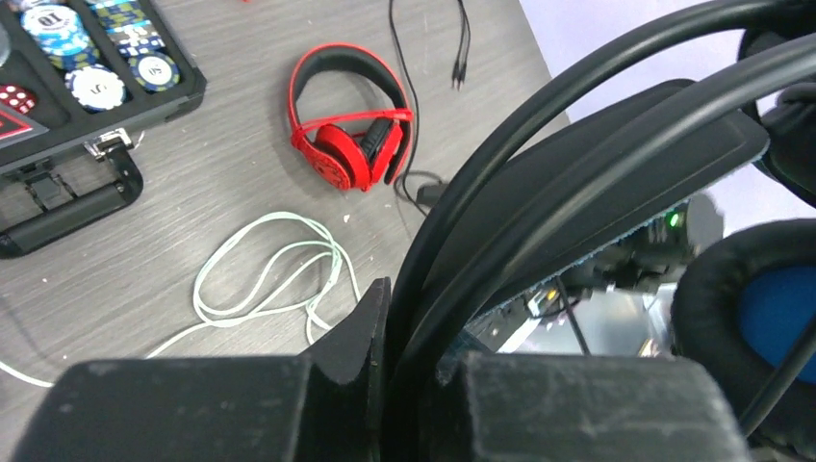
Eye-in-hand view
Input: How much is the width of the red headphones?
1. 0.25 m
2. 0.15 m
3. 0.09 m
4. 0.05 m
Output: 2. 0.15 m
